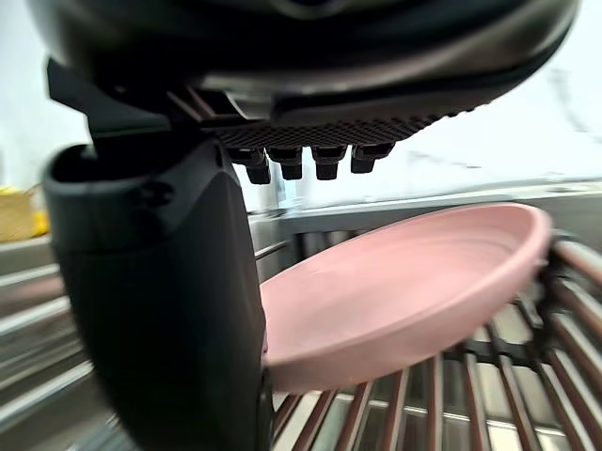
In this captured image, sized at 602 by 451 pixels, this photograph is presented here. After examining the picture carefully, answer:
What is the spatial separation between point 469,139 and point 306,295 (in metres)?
0.278

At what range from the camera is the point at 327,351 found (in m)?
0.088

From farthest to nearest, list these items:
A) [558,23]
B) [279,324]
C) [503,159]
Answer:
[503,159], [279,324], [558,23]

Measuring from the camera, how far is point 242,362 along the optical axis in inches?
2.67

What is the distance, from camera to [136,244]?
47 millimetres

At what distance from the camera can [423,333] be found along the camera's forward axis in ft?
0.289

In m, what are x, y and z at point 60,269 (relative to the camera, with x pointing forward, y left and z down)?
(0.046, 0.040, 0.007)

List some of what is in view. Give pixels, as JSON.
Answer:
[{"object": "dish", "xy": [414, 283]}]

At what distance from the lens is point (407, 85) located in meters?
0.055

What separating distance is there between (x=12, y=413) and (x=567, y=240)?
1.086 ft

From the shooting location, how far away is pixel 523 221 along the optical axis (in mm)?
164

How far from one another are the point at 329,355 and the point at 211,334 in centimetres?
4.5

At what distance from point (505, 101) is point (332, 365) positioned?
370mm

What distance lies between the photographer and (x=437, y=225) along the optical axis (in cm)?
23.0

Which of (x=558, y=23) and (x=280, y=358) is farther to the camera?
(x=280, y=358)

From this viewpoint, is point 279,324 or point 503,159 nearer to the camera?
point 279,324

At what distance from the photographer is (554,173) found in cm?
31.5

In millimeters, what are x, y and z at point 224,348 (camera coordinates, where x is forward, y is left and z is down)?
(61, 18, 26)
